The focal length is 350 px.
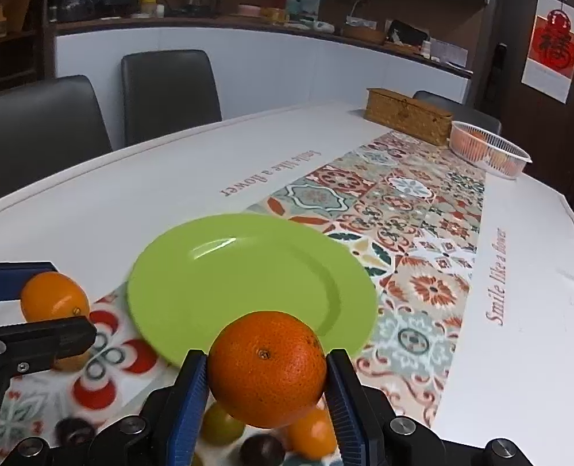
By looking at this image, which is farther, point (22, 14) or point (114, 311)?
point (22, 14)

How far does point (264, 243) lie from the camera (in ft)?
1.218

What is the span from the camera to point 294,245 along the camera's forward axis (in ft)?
1.214

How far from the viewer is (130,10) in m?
1.175

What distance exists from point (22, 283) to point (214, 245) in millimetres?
228

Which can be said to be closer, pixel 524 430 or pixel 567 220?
pixel 524 430

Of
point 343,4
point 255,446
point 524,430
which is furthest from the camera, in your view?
point 343,4

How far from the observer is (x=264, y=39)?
4.848 ft

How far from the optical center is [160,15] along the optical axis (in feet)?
4.266

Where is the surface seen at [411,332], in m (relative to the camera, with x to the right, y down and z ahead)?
(0.115, 0.090, 0.304)

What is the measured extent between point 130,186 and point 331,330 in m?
0.348

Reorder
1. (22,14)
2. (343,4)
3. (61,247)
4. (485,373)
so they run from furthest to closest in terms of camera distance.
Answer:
1. (343,4)
2. (22,14)
3. (61,247)
4. (485,373)

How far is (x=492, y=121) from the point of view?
1096 mm

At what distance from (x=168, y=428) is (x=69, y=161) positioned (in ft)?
2.986

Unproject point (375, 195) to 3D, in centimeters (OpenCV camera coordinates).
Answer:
(13.9, -6.0, 54.6)

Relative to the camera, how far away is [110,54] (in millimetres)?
900

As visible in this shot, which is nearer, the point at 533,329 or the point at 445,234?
the point at 533,329

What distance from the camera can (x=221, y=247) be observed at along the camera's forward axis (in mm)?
358

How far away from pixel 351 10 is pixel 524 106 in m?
1.253

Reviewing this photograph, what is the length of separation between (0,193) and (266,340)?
878 mm

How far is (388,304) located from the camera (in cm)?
33.4

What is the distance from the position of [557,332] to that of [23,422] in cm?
54.4

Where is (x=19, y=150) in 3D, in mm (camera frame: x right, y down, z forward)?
(-647, -221, 669)
